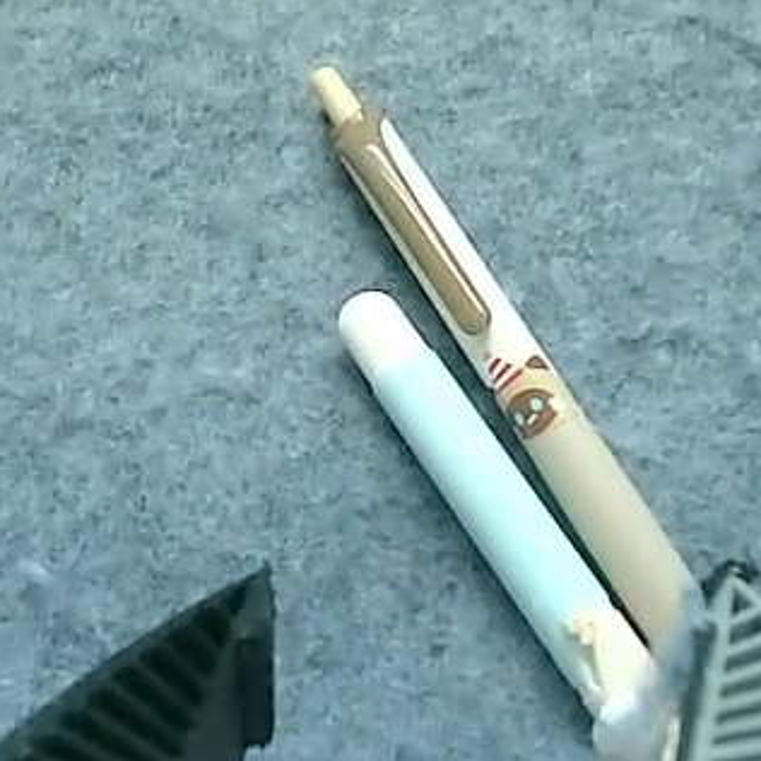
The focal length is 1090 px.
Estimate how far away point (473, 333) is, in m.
0.173
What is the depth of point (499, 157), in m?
0.191
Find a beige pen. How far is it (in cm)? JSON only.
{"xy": [605, 509], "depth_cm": 16.5}
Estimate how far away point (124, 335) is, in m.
0.196
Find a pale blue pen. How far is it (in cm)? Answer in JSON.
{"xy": [535, 562], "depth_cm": 16.4}
